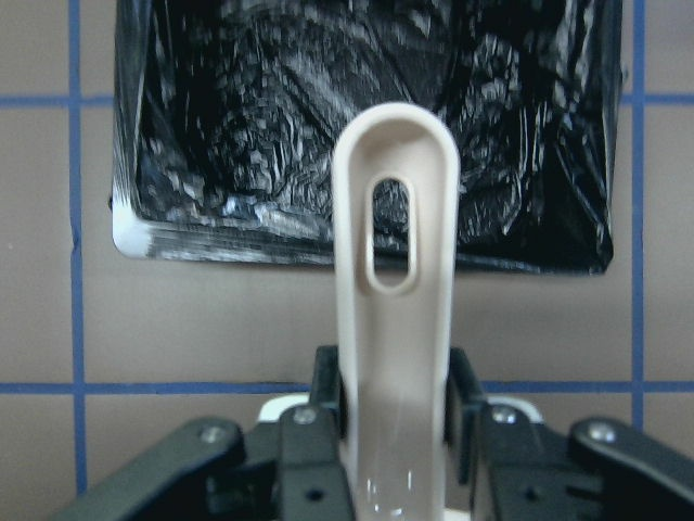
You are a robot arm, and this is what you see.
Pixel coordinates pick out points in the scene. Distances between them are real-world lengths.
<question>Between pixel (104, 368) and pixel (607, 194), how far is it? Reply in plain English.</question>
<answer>Going straight from pixel (607, 194) to pixel (104, 368) covers 42.4 cm.</answer>
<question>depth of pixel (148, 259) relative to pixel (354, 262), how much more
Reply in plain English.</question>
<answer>Along the optical axis, pixel (148, 259) is offset behind pixel (354, 262) by 27.2 cm.</answer>
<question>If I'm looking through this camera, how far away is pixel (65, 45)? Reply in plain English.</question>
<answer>The estimated depth of pixel (65, 45) from the camera is 41.5 cm.</answer>
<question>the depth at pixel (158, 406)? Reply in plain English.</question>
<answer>The photo places pixel (158, 406) at a depth of 41.3 cm.</answer>
